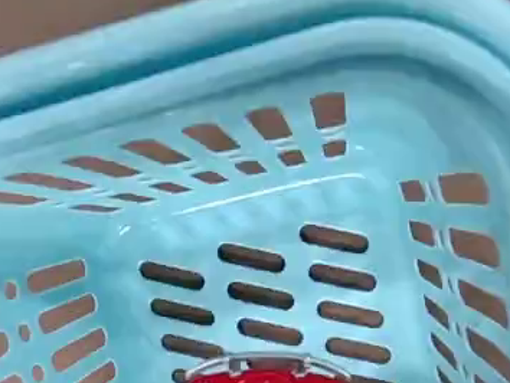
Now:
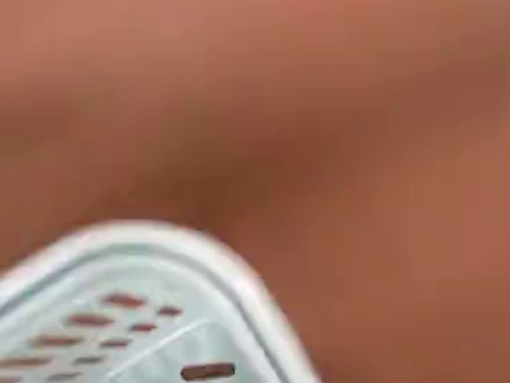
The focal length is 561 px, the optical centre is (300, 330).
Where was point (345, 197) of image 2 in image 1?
out of view
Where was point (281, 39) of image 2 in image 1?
out of view
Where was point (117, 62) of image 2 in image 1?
out of view
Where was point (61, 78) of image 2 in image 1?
out of view
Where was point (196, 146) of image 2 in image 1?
out of view
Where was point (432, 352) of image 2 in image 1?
out of view
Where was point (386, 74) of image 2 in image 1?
out of view
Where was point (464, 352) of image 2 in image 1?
out of view
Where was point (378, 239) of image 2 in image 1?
out of view
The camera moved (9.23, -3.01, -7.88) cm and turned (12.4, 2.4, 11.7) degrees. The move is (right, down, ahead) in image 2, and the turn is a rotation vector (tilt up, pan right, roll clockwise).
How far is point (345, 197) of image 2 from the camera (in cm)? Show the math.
Same point in image 1: out of view, so can't triangulate
Depth: about 38.3 cm
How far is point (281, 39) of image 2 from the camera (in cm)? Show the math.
Same point in image 1: out of view, so can't triangulate
Depth: about 37.8 cm
